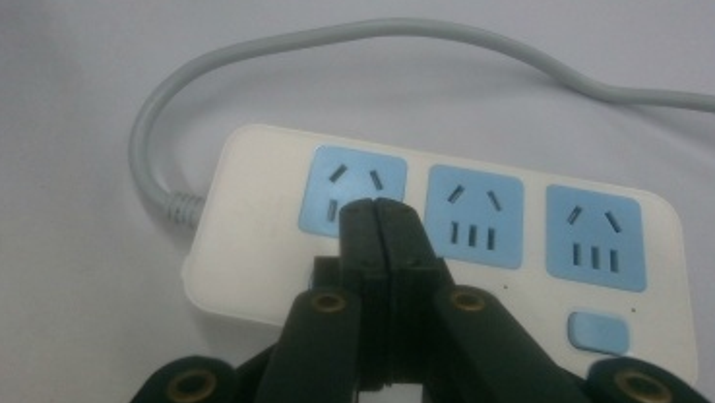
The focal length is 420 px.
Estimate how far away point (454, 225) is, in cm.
14.6
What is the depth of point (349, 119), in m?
0.196
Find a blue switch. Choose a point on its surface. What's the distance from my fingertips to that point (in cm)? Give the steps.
Where the fingertips would meet: pixel (369, 229), depth: about 11.2 cm
Blue switch: pixel (597, 330), depth: about 13.3 cm
Ahead = object depth - fingertip depth = 13.3 - 11.2 = 2.1 cm
Right of the fingertips: about 7.5 cm
Down from the fingertips: about 3.3 cm
Straight-line distance = sqrt(ahead^2 + right^2 + down^2) = sqrt(2.1^2 + 7.5^2 + 3.3^2) = 8.5 cm
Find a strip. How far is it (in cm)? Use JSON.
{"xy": [469, 272], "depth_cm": 14.1}
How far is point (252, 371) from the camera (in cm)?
6.6
